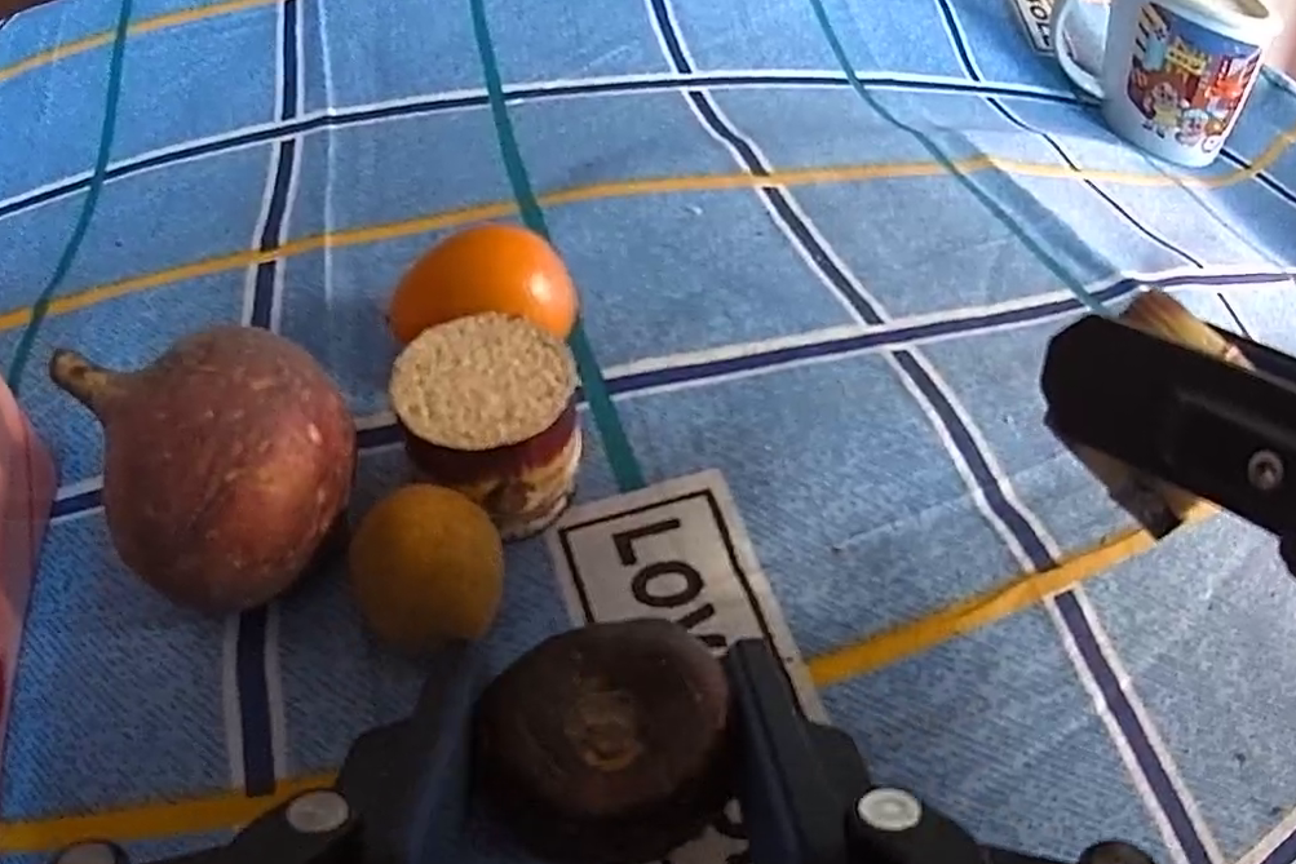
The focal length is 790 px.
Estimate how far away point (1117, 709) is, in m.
0.12
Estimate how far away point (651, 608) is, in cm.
13.9
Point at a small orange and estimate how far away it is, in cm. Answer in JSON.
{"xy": [485, 269], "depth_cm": 16.1}
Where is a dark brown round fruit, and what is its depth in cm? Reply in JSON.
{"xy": [607, 730], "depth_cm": 9.8}
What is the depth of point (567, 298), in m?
0.17
